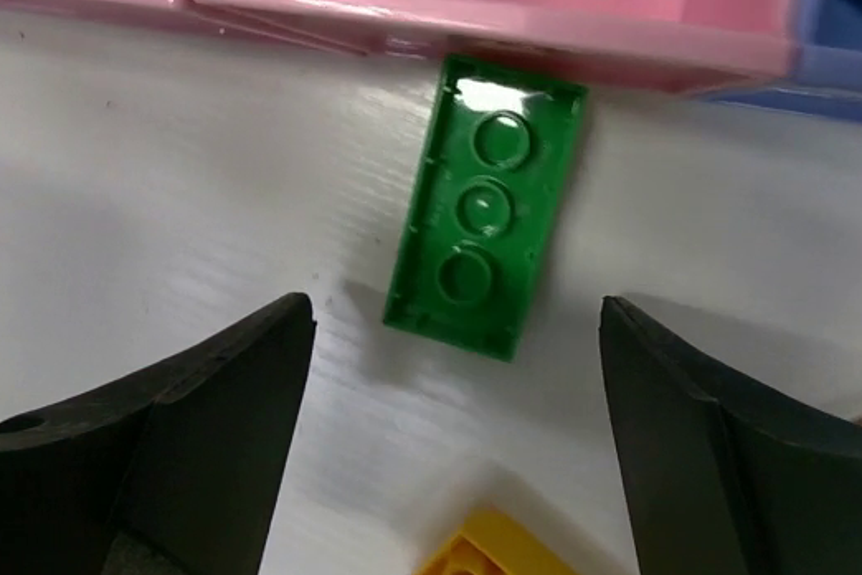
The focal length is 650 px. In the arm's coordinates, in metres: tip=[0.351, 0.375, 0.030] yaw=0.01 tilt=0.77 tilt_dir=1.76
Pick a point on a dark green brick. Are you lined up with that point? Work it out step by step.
Dark green brick: at (481, 228)
Going straight down, the gripper lands at: (455, 309)
Error right in the picture ≈ 0.005 m
Error up in the picture ≈ 0.019 m
Picture right, in the arm's axes = (cos(yaw), sin(yaw)) = (cos(0.01), sin(0.01)) = (1.000, 0.010)
Picture up, in the arm's axes = (-sin(yaw), cos(yaw)) = (-0.010, 1.000)
Move = error right * picture right + error up * picture up = 0.005 * (1.000, 0.010) + 0.019 * (-0.010, 1.000) = (0.005, 0.019) m
Goal = tip + move = (0.351, 0.375) + (0.005, 0.019) = (0.356, 0.394) m
Distance to move = sqrt(0.005^2 + 0.019^2) = 0.01965 m
Lined up (within 0.02 m)? 0.01965 < 0.02, so yes
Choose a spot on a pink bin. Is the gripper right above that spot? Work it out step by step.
Pink bin: at (497, 10)
Going straight down, the gripper lands at: (455, 309)
Error right in the picture ≈ 0.020 m
Error up in the picture ≈ 0.053 m
Picture right, in the arm's axes = (cos(yaw), sin(yaw)) = (cos(0.01), sin(0.01)) = (1.000, 0.010)
Picture up, in the arm's axes = (-sin(yaw), cos(yaw)) = (-0.010, 1.000)
Move = error right * picture right + error up * picture up = 0.020 * (1.000, 0.010) + 0.053 * (-0.010, 1.000) = (0.019, 0.053) m
Goal = tip + move = (0.351, 0.375) + (0.019, 0.053) = (0.370, 0.428) m
Distance to move = sqrt(0.019^2 + 0.053^2) = 0.056 m
Lined up (within 0.02 m)? 0.056 >= 0.02, so no
